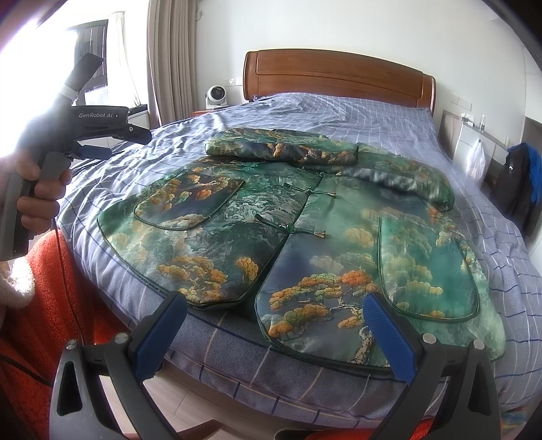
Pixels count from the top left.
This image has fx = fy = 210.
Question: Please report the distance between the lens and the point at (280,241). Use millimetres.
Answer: The camera is 226mm from the point at (280,241).

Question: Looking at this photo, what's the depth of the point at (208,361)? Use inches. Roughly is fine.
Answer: I'd estimate 7in.

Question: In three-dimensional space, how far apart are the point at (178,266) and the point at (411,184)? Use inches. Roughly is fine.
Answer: It comes to 15in.

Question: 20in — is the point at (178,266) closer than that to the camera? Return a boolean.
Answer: true

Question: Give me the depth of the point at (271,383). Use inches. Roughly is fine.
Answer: It's about 6in away.

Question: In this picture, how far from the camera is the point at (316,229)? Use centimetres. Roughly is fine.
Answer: Somewhere near 24cm.

